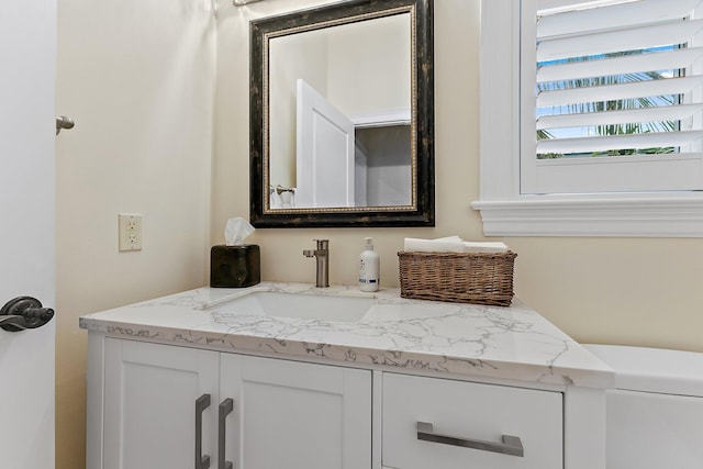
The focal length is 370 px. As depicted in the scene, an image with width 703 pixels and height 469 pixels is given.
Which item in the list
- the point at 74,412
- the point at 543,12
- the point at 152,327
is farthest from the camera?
the point at 543,12

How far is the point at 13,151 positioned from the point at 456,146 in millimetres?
1095

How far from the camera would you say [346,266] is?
1.30m

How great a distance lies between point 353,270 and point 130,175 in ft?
2.49

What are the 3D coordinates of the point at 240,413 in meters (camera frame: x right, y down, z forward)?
(-0.22, 0.35, 0.72)

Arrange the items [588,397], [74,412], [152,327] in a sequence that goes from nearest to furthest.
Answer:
[588,397] → [152,327] → [74,412]

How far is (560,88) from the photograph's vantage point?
1124 millimetres

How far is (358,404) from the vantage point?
0.65 meters

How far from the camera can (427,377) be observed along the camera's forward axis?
628mm

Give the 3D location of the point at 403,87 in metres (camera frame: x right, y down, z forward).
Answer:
(0.18, -0.49, 1.23)

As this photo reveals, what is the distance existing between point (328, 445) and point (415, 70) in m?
1.10

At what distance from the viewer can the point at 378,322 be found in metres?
0.82

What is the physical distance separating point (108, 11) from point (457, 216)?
1181 mm

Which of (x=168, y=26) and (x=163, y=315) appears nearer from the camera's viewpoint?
(x=163, y=315)

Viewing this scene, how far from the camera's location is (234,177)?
4.72 ft

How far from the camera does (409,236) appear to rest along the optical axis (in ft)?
4.07

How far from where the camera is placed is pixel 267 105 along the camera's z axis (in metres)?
1.38

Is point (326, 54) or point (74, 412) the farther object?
point (326, 54)

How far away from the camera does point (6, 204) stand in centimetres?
62

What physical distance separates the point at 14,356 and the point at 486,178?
121 cm

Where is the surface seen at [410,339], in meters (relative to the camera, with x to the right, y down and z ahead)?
(0.11, 0.20, 0.69)

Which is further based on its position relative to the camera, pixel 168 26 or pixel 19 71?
pixel 168 26

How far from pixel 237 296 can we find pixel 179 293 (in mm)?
192
